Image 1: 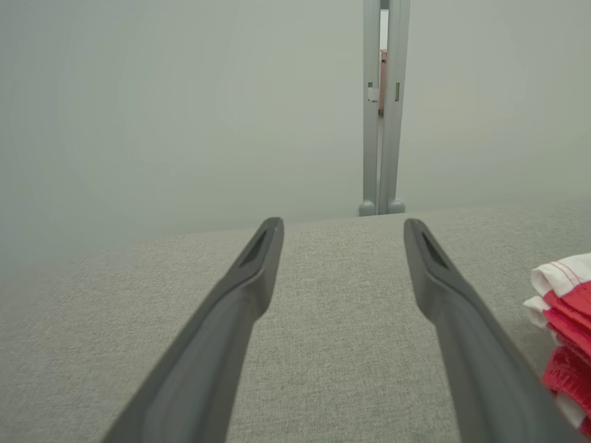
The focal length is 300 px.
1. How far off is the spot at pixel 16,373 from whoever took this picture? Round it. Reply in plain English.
Around 9 inches.
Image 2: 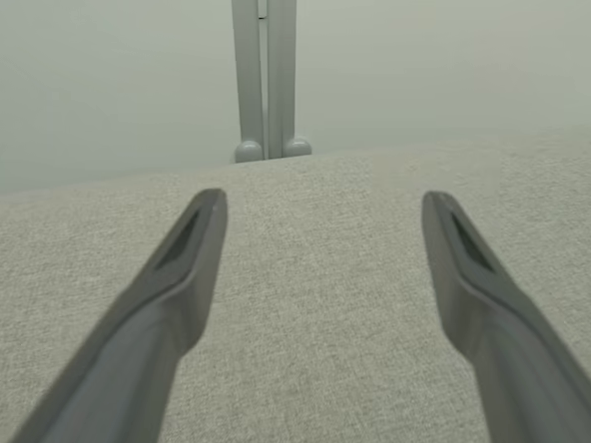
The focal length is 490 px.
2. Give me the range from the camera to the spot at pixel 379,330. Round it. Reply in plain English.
Looks like 9 inches.
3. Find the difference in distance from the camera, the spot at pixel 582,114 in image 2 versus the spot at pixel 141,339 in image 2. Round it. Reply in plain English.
29 inches.
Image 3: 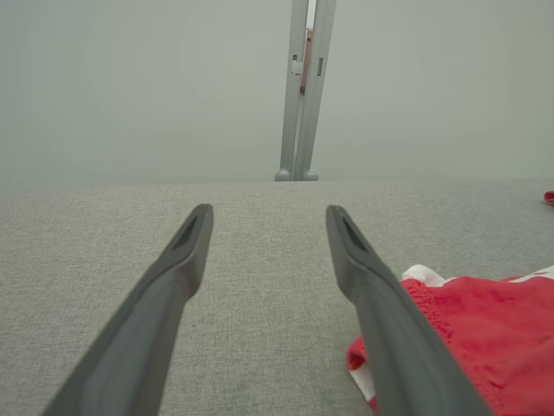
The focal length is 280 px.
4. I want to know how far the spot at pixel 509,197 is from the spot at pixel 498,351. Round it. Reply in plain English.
That's roughly 12 inches.
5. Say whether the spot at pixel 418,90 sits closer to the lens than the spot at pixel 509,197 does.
No
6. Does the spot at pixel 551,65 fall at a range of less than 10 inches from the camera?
No
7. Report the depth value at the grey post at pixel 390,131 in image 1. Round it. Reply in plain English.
About 24 inches from the camera.
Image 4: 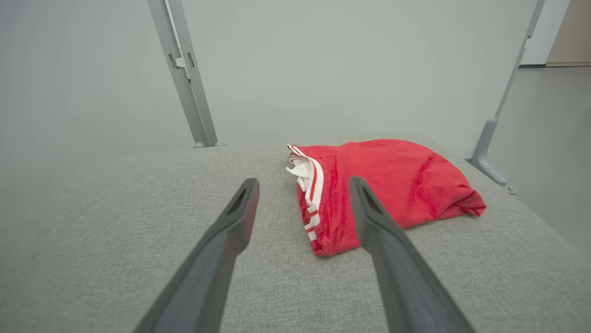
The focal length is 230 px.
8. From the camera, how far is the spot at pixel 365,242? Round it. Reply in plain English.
Approximately 3 inches.
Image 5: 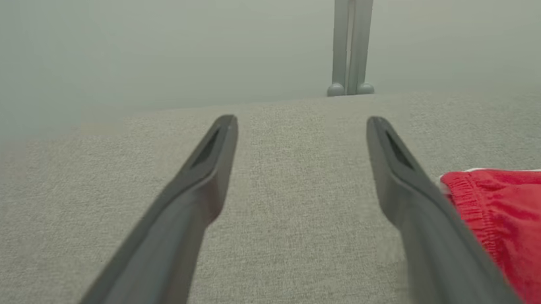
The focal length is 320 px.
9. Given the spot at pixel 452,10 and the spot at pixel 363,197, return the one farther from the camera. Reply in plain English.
That would be the spot at pixel 452,10.
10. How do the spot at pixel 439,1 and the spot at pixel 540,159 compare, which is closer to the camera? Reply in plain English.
Going with the spot at pixel 540,159.
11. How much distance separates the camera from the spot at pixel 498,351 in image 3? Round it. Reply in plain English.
About 7 inches.
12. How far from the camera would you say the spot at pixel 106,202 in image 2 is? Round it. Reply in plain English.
13 inches or so.
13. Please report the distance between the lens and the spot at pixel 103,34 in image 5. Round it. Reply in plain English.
Roughly 26 inches from the viewpoint.
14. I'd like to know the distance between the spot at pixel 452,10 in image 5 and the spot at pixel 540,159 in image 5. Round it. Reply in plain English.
I'd say 19 inches.
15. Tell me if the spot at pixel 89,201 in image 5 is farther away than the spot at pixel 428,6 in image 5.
No
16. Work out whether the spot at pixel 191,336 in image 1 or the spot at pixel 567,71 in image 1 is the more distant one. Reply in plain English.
That's the spot at pixel 567,71 in image 1.
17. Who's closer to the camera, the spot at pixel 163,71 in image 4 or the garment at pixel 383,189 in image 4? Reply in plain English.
Pretty sure it's the garment at pixel 383,189 in image 4.
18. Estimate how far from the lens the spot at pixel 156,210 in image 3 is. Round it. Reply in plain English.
Somewhere near 12 inches.
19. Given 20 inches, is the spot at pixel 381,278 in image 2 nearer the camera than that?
Yes
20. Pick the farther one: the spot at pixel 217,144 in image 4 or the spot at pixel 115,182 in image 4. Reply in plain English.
It's the spot at pixel 217,144 in image 4.
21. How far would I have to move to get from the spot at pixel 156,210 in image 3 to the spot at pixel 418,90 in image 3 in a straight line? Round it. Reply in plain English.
Estimated: 25 inches.
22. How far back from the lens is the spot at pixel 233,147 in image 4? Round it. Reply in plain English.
Depth: 16 inches.
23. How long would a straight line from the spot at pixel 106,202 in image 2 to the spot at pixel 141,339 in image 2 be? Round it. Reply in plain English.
Estimated: 11 inches.
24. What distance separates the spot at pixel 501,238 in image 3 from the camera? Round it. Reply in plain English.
The spot at pixel 501,238 in image 3 sits about 12 inches away.
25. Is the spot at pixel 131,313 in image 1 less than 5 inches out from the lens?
No
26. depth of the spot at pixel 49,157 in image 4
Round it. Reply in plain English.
Around 28 inches.
